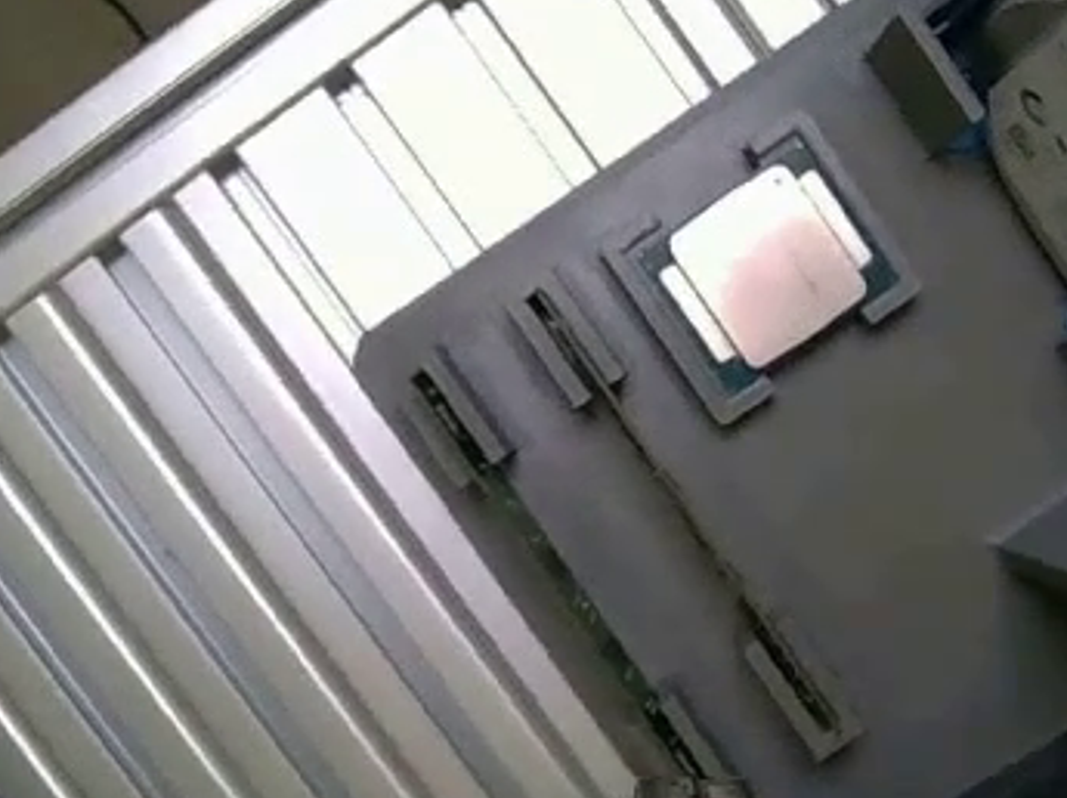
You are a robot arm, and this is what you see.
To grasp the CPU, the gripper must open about 0.044 m.
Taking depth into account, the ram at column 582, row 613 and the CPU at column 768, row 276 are 0.103 m apart.
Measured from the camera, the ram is 0.334 m away.
